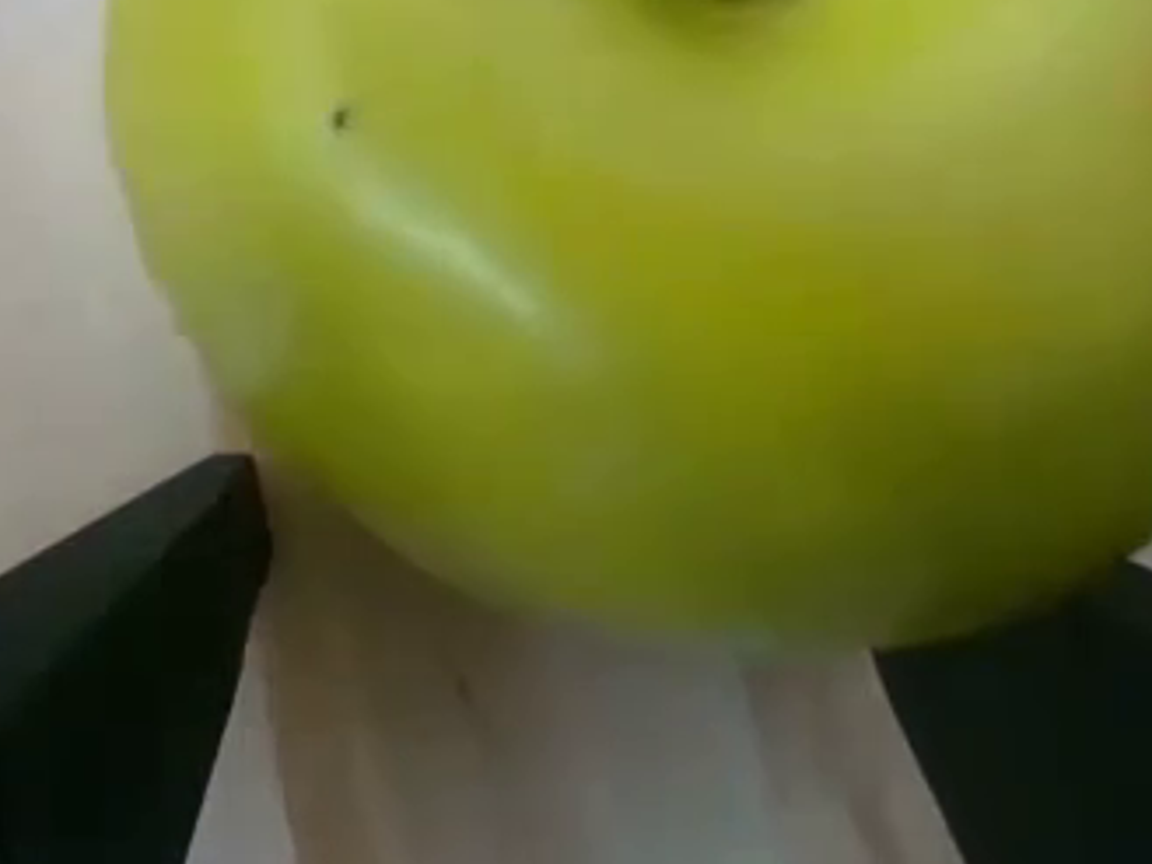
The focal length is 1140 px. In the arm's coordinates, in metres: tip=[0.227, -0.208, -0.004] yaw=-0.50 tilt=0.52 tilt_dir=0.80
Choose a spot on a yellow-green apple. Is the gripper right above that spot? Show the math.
Yellow-green apple: at (744, 155)
Going straight down, the gripper lands at: (556, 502)
Gap right in the image ≈ -0.003 m
Gap up in the image ≈ 0.019 m
Image right, in the arm's axes = (cos(yaw), sin(yaw)) = (cos(-0.50), sin(-0.50)) = (0.878, -0.479)
Image up, in the arm's axes = (-sin(yaw), cos(yaw)) = (0.479, 0.878)
Move = gap right * image right + gap up * image up = -0.003 * (0.878, -0.479) + 0.019 * (0.479, 0.878) = (0.006, 0.018) m
New position = tip + move = (0.227, -0.208) + (0.006, 0.018) = (0.233, -0.190) m
Length of the move = sqrt(0.006^2 + 0.018^2) = 0.019 m
Lined up (within 0.02 m)? 0.019 < 0.02, so yes
